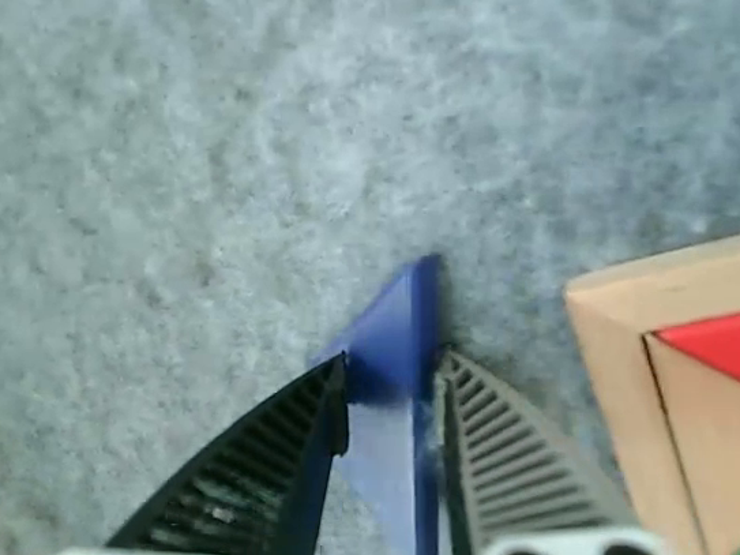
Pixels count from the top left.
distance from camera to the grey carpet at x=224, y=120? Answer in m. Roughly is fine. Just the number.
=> 0.08
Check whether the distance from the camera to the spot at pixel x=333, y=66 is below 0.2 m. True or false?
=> True
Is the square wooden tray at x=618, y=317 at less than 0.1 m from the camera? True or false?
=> True
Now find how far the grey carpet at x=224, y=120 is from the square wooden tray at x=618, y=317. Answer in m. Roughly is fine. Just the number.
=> 0.05
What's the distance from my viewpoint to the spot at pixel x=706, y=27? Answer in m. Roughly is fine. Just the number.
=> 0.06
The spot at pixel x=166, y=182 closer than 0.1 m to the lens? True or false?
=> True
